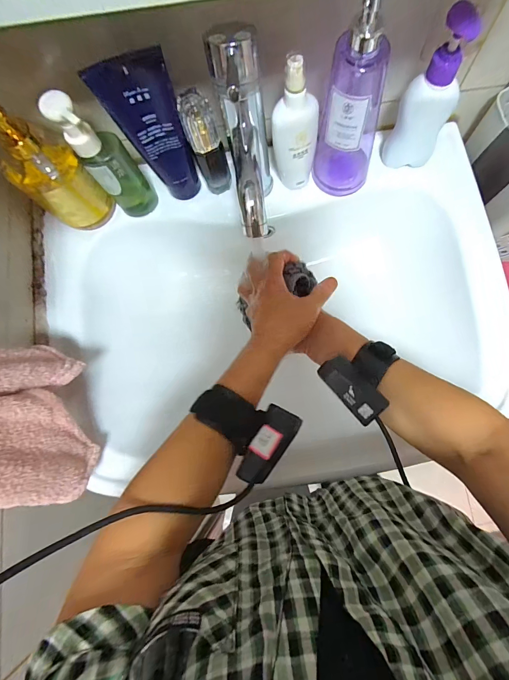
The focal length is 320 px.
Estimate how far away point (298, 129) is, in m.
0.353
